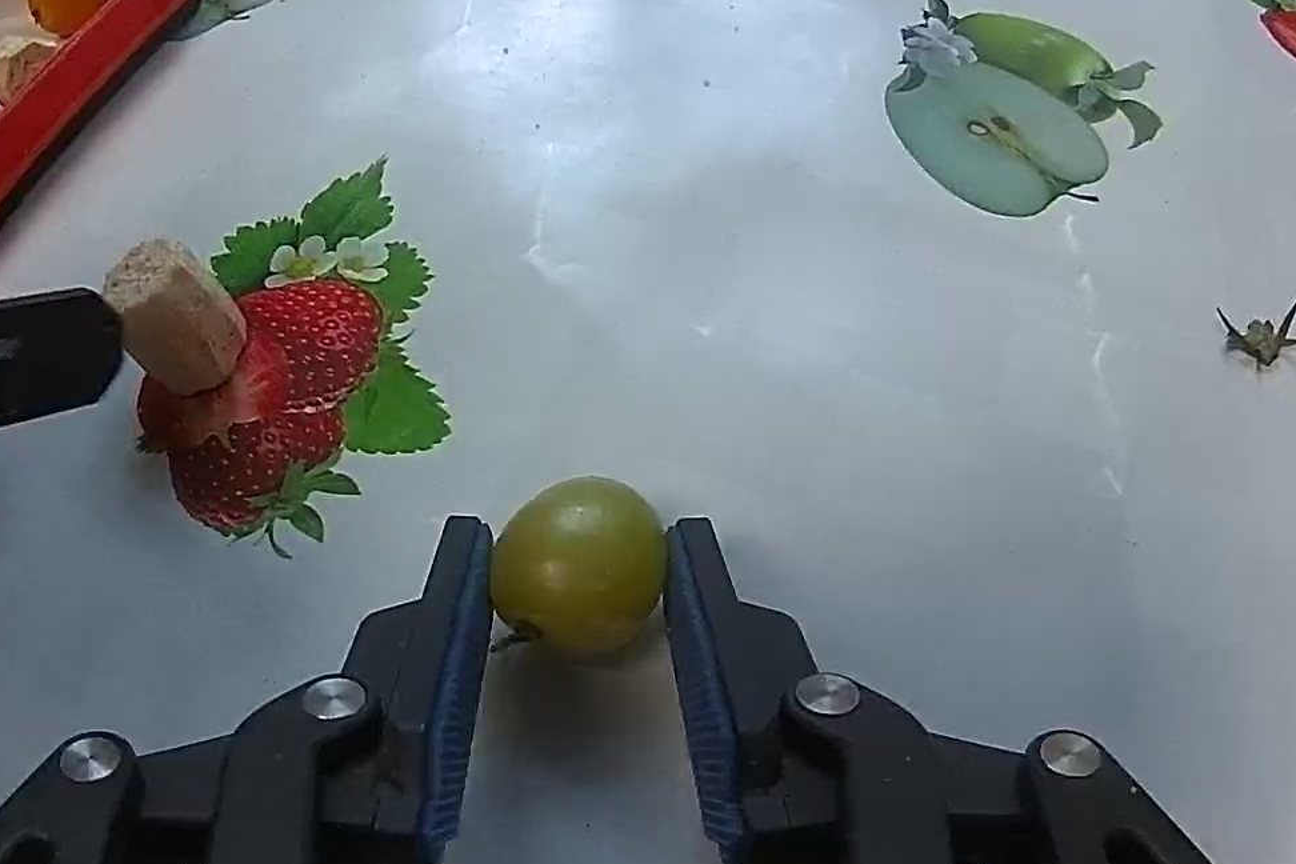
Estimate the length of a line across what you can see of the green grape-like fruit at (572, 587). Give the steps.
Actual size ≈ 2.7 cm
Endpoints: (548, 646), (617, 480)
Apparent size = sqrt((617 - 548)^2 + (646 - 480)^2) = 180 px
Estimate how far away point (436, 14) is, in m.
0.237
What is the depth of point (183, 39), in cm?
25.6
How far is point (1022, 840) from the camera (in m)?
0.060
